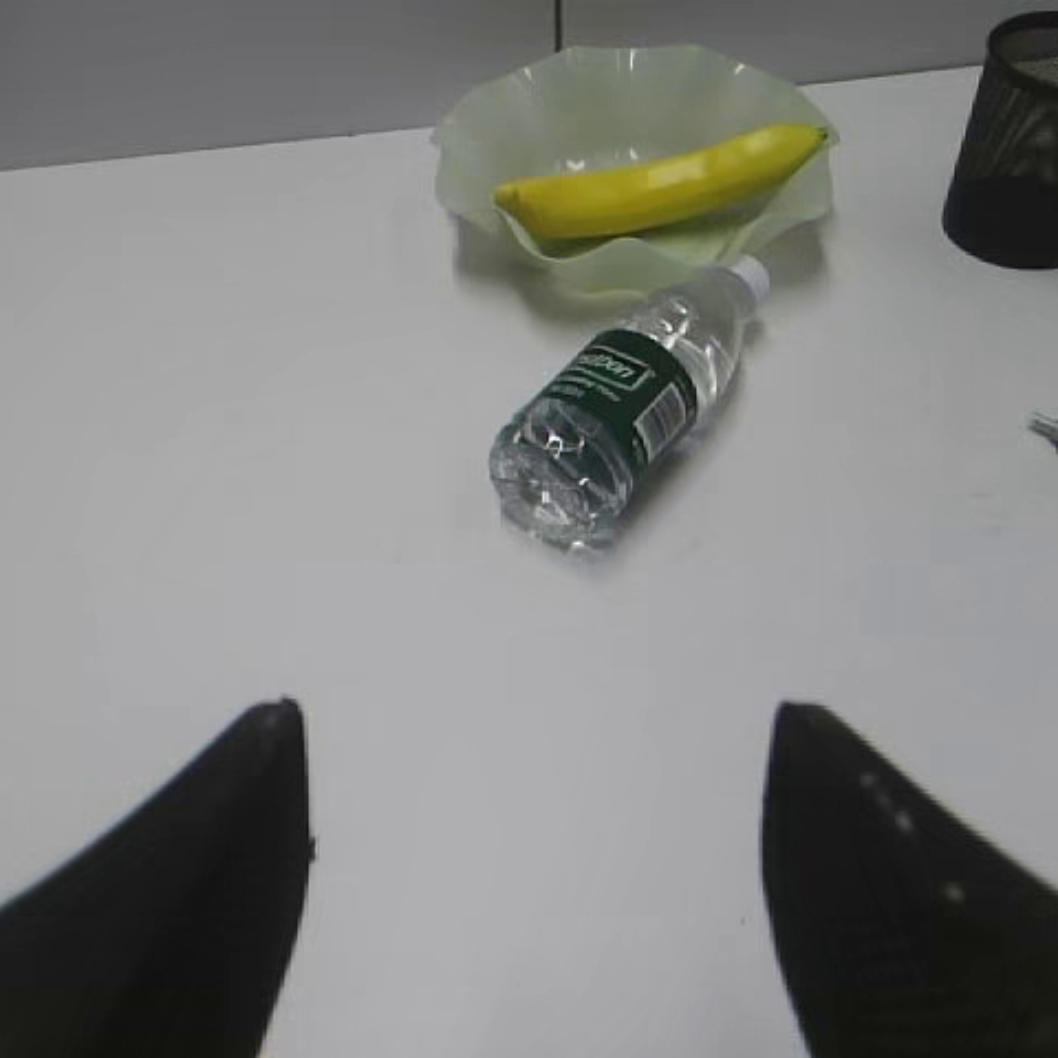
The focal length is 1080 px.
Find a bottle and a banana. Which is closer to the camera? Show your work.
Bottle: at (578, 450), depth ≈ 43.0 cm
Banana: at (642, 197), depth ≈ 58.1 cm
Compare the depths: 43.0 < 58.1
Closer: bottle
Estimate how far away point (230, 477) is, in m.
0.502
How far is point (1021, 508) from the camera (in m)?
0.467
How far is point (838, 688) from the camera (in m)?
0.410
